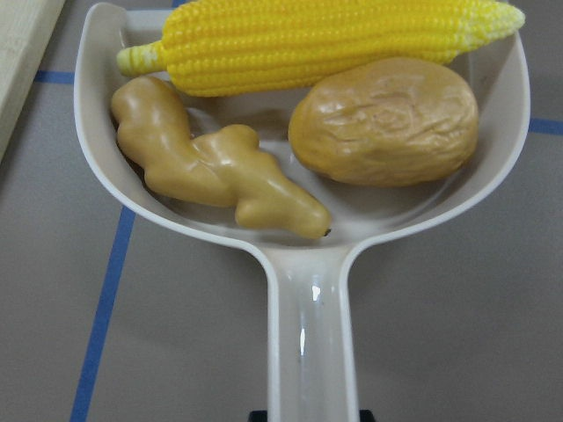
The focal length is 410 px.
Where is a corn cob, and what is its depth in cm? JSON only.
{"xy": [222, 47], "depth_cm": 20.5}
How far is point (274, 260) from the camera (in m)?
0.157
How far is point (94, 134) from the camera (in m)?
0.194
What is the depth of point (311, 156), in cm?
19.8
